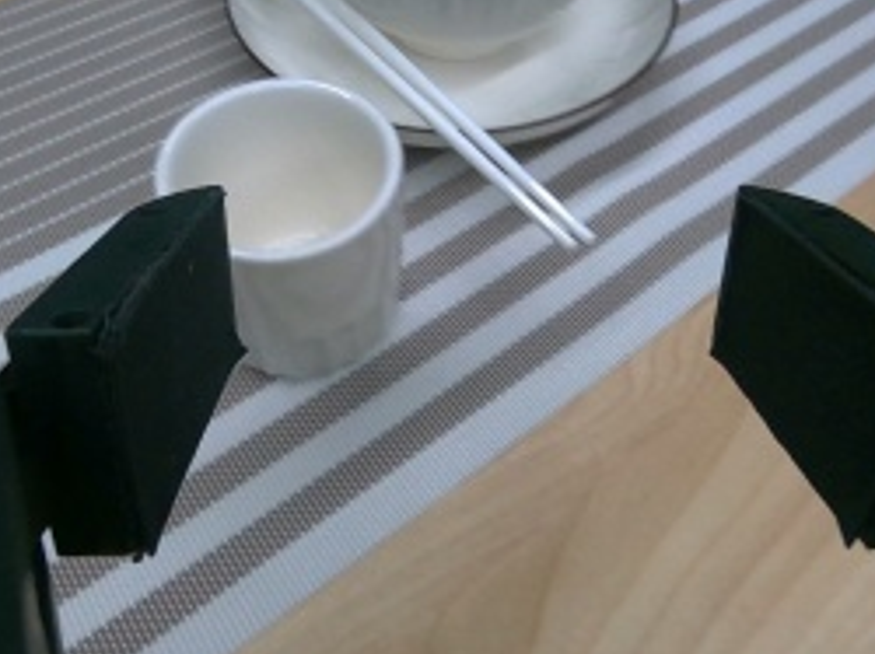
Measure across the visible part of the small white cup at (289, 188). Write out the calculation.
Physical span ≈ 8.7 cm
Edge pixels: (234, 87), (377, 348)
Apparent span = √((377 - 234)² + (348 - 87)²) = 298 px
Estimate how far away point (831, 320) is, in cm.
8.5
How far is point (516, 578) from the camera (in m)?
0.205
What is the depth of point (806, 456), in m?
0.090
